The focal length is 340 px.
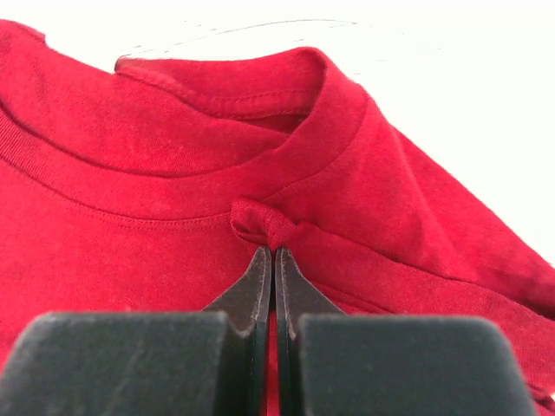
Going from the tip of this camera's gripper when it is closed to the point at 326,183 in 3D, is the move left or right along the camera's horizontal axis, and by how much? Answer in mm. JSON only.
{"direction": "right", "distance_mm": 21}

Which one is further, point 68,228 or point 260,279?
point 68,228

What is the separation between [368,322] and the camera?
3.4cm

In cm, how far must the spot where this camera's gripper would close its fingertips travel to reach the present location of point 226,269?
2.2

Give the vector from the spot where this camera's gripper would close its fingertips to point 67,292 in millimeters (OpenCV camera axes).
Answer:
(-94, 17, 3)

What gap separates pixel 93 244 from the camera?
15.1 centimetres

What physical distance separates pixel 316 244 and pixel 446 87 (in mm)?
85

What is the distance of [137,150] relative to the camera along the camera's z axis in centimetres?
14.2

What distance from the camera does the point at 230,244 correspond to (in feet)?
0.490

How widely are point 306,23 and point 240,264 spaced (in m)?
0.105

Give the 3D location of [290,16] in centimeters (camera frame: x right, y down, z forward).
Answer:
(0.5, -8.0, 13.9)

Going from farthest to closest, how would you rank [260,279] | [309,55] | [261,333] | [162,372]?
[309,55], [260,279], [261,333], [162,372]

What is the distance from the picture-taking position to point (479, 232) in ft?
0.484

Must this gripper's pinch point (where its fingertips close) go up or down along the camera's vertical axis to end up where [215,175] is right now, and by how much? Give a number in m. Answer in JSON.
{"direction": "up", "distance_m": 0.034}

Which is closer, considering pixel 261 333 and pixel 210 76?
pixel 261 333

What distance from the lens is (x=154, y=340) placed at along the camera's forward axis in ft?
0.107

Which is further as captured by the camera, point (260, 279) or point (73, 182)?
point (73, 182)

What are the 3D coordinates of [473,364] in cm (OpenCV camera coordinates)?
(1.8, 1.4, 3.1)

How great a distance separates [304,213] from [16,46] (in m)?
0.138

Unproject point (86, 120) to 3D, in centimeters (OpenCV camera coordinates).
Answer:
(-7.9, -3.8, 14.0)

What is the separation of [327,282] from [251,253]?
35 millimetres

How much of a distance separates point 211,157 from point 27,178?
0.082 m

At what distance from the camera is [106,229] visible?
15.0 cm

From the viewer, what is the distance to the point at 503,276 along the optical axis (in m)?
0.149

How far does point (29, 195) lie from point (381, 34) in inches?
6.52

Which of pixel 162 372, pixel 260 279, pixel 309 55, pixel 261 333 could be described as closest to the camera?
pixel 162 372

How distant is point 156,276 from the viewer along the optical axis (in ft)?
0.497
